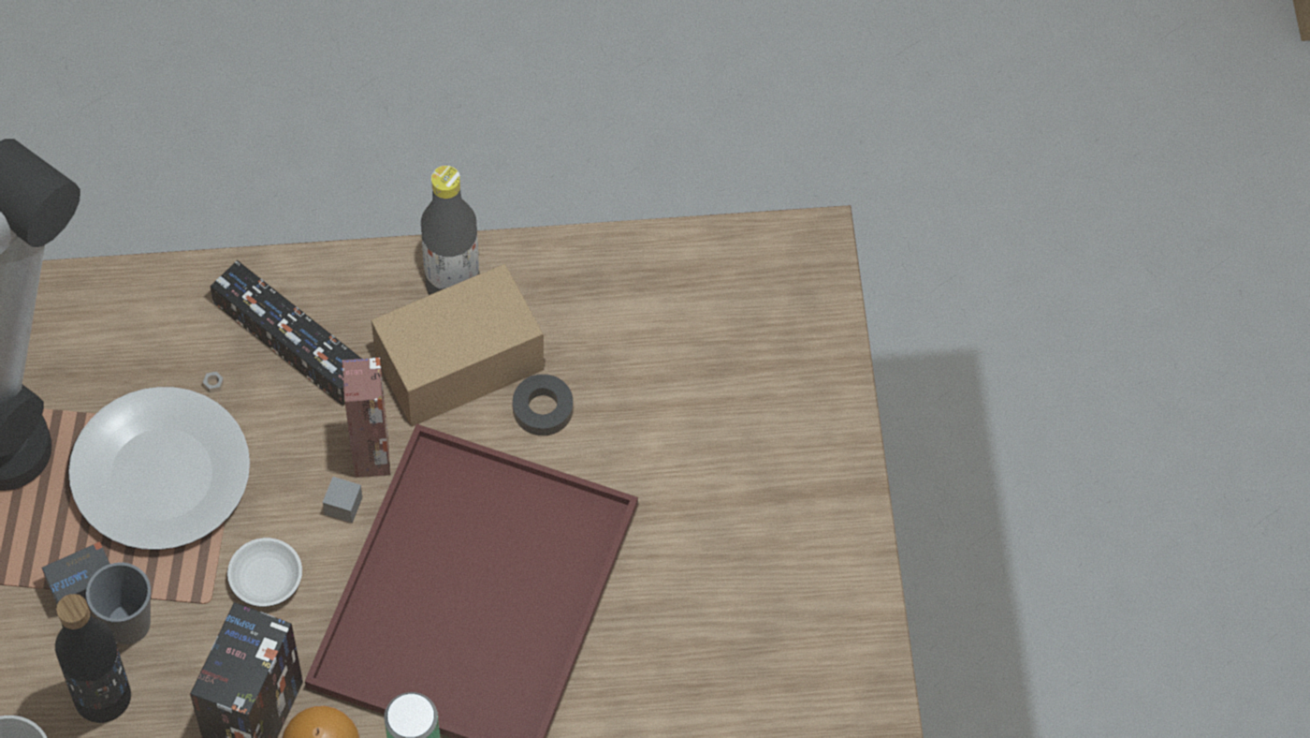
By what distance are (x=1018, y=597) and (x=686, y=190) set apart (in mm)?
770

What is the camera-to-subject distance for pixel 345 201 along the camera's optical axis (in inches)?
184.92

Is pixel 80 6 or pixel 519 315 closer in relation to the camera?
pixel 519 315

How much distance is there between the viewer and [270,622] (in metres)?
3.289

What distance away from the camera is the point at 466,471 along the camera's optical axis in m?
3.541

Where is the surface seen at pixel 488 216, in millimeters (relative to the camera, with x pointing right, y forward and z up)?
(-236, 4691, 216)

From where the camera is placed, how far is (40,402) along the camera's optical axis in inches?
135.52

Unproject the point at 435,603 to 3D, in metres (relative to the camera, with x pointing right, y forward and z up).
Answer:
(-0.231, 3.470, -0.247)

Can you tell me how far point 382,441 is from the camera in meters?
3.465

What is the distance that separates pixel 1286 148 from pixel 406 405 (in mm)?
1745

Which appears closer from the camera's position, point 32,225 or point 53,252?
point 32,225

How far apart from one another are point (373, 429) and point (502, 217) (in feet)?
4.216

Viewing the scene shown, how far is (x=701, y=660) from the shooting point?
345.0 centimetres

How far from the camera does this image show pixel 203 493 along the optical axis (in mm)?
3519

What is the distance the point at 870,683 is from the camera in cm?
344.3

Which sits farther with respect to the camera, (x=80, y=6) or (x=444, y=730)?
(x=80, y=6)

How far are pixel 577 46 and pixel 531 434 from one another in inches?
54.00
